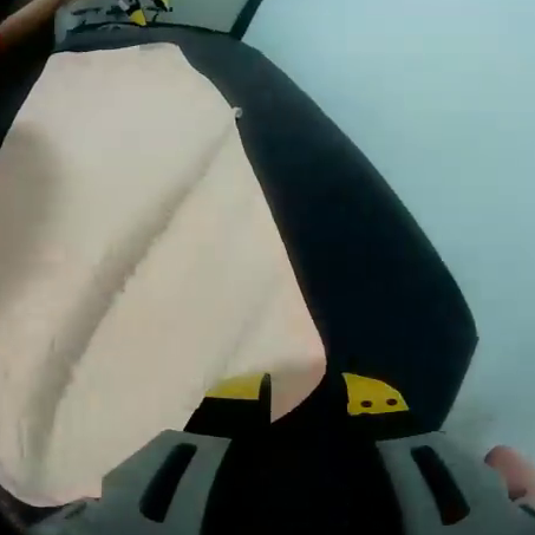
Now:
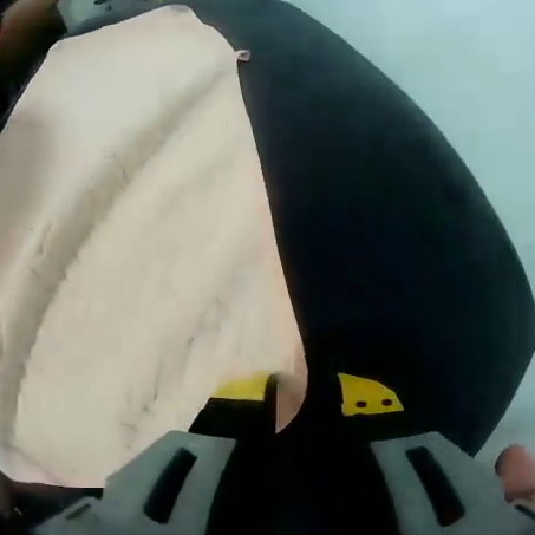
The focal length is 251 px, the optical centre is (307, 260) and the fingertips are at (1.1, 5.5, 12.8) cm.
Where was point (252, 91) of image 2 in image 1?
[252, 149]
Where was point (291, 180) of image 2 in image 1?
[295, 218]
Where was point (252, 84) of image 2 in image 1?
[250, 142]
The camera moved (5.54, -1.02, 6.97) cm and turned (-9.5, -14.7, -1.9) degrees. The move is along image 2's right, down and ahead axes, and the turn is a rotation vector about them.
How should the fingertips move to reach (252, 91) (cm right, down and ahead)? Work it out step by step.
Match in image 1: (252, 149)
Lens distortion: too large to triangulate
Depth by eye ≈ 20.3 cm
Right of the camera ≈ -5.5 cm
Down from the camera ≈ -16.8 cm
From the fingertips = (right, down, depth) - fingertips = (-5.5, -16.8, 20.3) - (1.1, 5.5, 12.8) = (-6.6, -22.3, 7.5) cm
Between the fingers? no
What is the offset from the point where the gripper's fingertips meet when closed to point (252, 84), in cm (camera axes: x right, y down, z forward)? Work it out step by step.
Match in image 1: (250, 142)
Lens distortion: too large to triangulate
Depth by eye ≈ 20.8 cm
Right of the camera ≈ -5.8 cm
Down from the camera ≈ -18.3 cm
From the fingertips = (right, down, depth) - fingertips = (-5.8, -18.3, 20.8) - (1.1, 5.5, 12.8) = (-6.9, -23.8, 8.0) cm
Between the fingers? no
